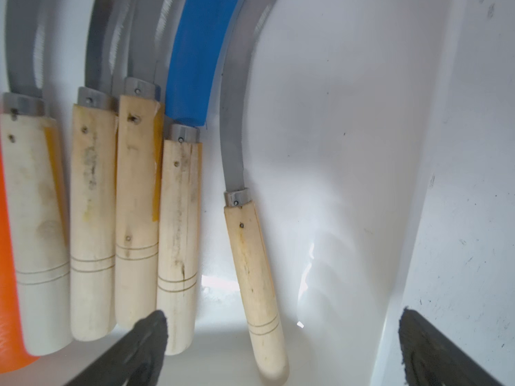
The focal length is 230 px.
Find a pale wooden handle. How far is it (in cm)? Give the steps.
Location: (181, 156)
Edges: (175, 354), (181, 143)
Size in the image = sqrt((181 - 175)^2 + (354 - 143)^2) = 211 px
Actual size: about 12.8 cm
Depth = focal length * actual size / size in the image = 230 * 12.8 / 211 = 14.0 cm
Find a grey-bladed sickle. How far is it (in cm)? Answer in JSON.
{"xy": [236, 67], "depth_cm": 14.5}
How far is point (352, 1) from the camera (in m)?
0.149
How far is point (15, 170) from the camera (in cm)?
12.3
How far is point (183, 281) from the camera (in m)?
0.149
